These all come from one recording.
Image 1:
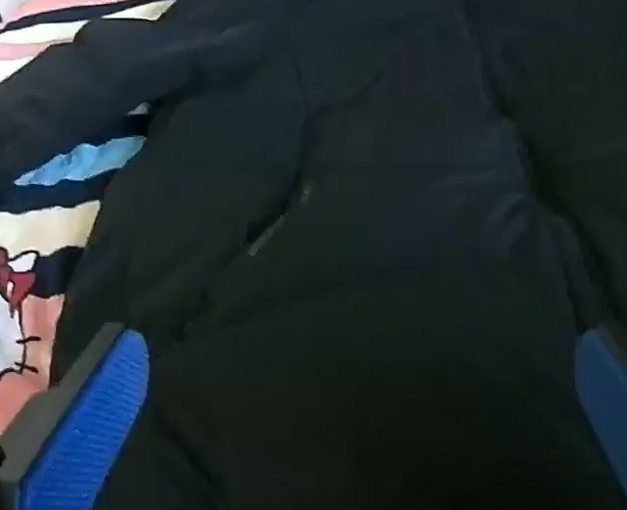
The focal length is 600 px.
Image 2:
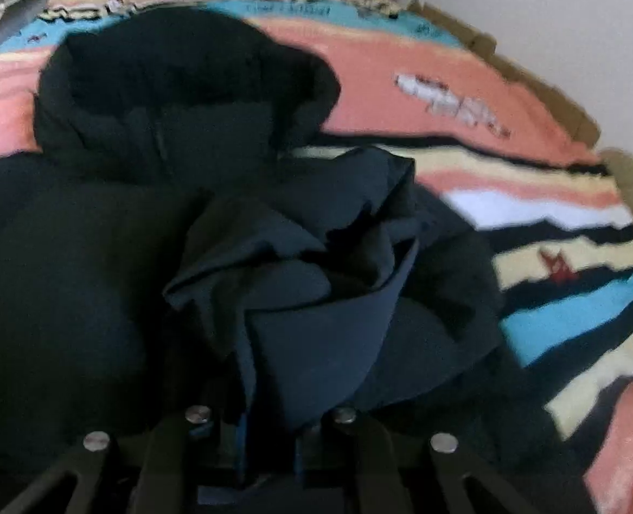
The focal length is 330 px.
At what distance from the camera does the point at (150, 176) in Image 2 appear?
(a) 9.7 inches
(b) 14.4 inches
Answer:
a
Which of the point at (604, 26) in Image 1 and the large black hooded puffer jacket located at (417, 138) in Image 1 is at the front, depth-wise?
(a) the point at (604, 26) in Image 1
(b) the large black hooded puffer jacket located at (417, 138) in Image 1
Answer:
b
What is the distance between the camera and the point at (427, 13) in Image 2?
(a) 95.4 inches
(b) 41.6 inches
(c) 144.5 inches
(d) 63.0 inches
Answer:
b
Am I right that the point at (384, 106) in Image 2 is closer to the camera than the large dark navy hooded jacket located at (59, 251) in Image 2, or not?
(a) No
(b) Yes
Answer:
a
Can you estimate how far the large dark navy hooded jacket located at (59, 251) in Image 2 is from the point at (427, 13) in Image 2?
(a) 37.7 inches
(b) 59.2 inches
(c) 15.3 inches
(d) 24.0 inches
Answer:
b
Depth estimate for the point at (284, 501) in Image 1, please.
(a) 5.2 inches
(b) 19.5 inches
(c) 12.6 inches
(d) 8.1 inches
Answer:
d
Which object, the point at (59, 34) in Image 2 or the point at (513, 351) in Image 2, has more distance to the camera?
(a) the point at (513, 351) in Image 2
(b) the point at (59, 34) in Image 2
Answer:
b
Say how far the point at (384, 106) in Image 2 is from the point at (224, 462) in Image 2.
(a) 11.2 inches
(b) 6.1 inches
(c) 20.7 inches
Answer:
c
